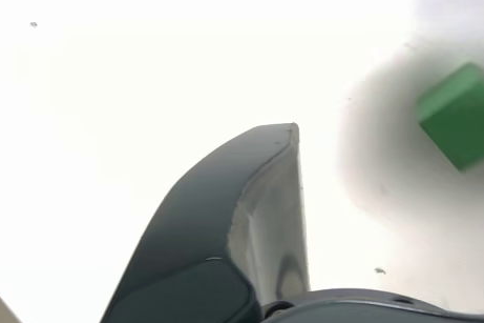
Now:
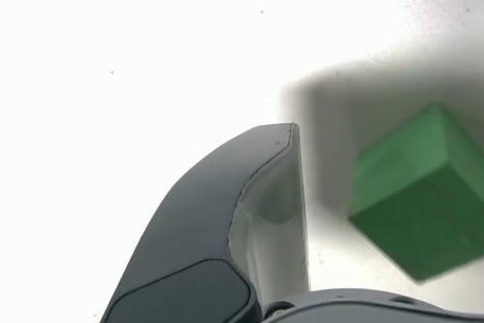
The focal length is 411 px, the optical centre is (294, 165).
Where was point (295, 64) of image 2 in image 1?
[378, 38]
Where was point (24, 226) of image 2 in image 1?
[152, 173]
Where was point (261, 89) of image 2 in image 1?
[355, 56]
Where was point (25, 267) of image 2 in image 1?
[140, 213]
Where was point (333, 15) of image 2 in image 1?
[405, 7]
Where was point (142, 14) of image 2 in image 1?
[285, 7]
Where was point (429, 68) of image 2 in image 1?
[461, 40]
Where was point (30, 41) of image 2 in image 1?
[205, 26]
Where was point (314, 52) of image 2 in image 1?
[391, 30]
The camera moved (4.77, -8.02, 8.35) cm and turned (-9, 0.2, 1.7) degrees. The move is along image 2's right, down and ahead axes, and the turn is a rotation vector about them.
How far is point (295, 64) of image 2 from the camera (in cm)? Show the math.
In image 1: (378, 38)
Lens distortion: small
Without the rotation = (378, 38) rotated by (9, -0.2, -1.7) degrees = (377, -40)
Disparity in y = -40 - 64 = -104 px
Pixels from centre = -40 - 165 = -205 px
Depth = (focal length * move down - pixels from centre * move ahead) / disparity = (411 * (-8.02) - (-205) * 8.35) / (-104) = (-3296.22 - (-1711.75)) / (-104) = -1584.47 / (-104) = 15.2 cm
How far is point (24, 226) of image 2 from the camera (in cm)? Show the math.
In image 1: (152, 173)
Lens distortion: small
Without the rotation = (152, 173) rotated by (9, -0.2, -1.7) degrees = (149, 112)
Disparity in x = 149 - 24 = 125 px
Pixels from centre = 149 - 294 = -145 px
Depth = (focal length * move right - pixels from centre * move ahead) / disparity = (411 * 4.77 - (-145) * 8.35) / 125 = (1960.47 - (-1210.75)) / 125 = 3171.22 / 125 = 25.4 cm
